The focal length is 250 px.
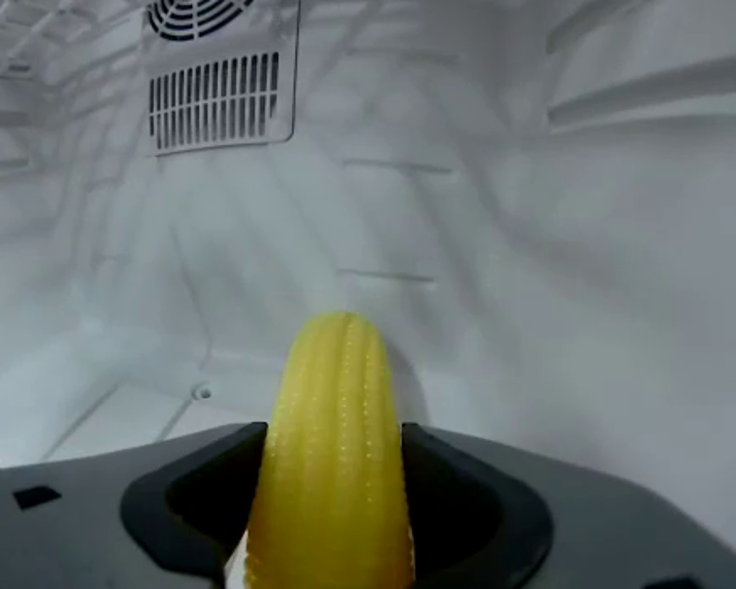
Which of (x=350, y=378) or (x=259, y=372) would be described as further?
(x=259, y=372)

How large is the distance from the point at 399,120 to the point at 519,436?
19.5 cm

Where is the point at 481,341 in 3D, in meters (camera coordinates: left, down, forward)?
(-0.066, 0.027, 0.142)

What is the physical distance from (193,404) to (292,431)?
9.7cm

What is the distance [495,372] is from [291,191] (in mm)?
154

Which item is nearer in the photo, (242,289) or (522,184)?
(522,184)

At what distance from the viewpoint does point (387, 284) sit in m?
0.140

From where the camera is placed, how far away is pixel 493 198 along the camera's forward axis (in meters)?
0.118

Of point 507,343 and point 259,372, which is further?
point 259,372

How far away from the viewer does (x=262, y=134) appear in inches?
4.41

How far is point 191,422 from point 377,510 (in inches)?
4.56

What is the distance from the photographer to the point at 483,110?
10.5 cm

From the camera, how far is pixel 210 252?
13.6 centimetres

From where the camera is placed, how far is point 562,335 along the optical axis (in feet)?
0.448

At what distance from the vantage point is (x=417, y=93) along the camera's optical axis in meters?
0.104

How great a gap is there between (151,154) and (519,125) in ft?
0.673

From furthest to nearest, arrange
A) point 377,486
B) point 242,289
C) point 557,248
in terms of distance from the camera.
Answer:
point 242,289 > point 557,248 > point 377,486

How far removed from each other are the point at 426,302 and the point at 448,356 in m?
0.037

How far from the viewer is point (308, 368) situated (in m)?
0.094

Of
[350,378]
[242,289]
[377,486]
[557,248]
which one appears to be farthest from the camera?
[242,289]

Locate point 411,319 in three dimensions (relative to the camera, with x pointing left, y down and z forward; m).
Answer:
(-0.025, 0.014, 0.146)

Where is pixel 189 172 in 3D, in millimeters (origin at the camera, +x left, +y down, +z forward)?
(101, -72, 118)

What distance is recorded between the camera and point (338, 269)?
138 millimetres
